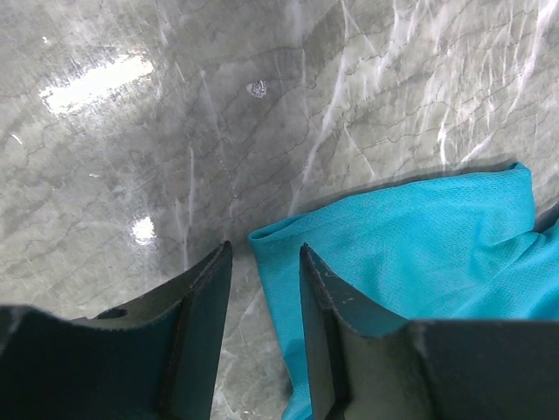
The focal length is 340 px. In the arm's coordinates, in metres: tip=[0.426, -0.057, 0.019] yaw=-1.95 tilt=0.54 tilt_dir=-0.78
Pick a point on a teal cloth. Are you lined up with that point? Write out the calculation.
Teal cloth: at (443, 247)
Spot straight below the gripper: (263, 249)
Offset right in the image ≈ 0.093 m
Offset up in the image ≈ -0.008 m
Image right, in the arm's axes = (cos(yaw), sin(yaw)) = (cos(-1.95), sin(-1.95)) = (-0.370, -0.929)
Image up, in the arm's axes = (-sin(yaw), cos(yaw)) = (0.929, -0.370)
Move = offset right × image right + offset up × image up = 0.093 × (-0.370, -0.929) + (-0.008) × (0.929, -0.370) = (-0.042, -0.083) m
Target = tip + move = (0.426, -0.057) + (-0.042, -0.083) = (0.384, -0.140) m
Length of the move = √((-0.042)² + (-0.083)²) = 0.093 m
Lined up (within 0.02 m)? 0.093 ≥ 0.02, so no
